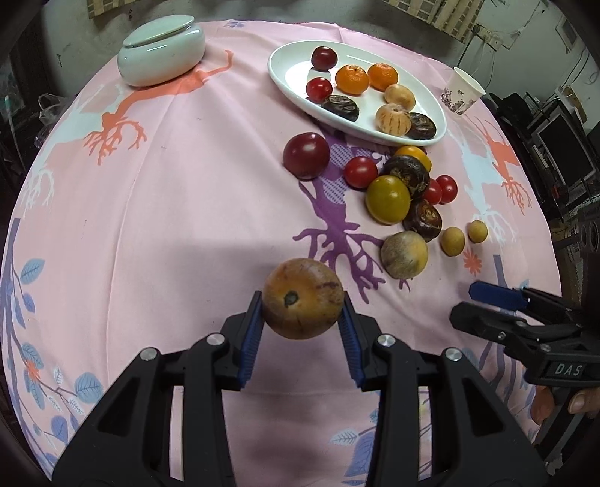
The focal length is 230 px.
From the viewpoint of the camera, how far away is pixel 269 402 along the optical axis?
0.431 ft

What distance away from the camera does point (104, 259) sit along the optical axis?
139mm

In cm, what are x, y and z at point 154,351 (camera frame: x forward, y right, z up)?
(6.4, -5.3, -4.1)

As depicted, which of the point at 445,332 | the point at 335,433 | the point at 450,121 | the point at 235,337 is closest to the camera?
the point at 235,337

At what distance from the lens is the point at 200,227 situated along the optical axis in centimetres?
16.8

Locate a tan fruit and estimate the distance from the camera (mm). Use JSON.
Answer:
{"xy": [404, 255], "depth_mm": 162}

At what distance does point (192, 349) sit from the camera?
2.75 inches

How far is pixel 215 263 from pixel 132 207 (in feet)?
0.307

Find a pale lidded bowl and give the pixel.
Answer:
(161, 49)

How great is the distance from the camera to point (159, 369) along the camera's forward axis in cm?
5.9

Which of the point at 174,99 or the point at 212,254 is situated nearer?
the point at 212,254

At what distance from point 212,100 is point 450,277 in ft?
1.047

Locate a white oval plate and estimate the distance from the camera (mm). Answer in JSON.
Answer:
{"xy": [293, 81], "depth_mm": 249}

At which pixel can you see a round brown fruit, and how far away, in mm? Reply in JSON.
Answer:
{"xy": [302, 298], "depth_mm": 99}

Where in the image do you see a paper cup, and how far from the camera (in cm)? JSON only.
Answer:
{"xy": [461, 96], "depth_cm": 26.8}

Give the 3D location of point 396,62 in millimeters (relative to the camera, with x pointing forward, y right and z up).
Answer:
(336, 195, 356)

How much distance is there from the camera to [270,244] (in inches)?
6.85

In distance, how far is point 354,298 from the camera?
0.170 m

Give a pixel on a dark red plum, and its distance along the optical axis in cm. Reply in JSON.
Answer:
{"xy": [306, 154], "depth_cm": 17.6}

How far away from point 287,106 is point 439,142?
218 millimetres

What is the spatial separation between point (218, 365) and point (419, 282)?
17.8 centimetres

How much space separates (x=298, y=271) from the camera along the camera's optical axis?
0.107 m

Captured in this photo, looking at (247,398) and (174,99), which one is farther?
(174,99)
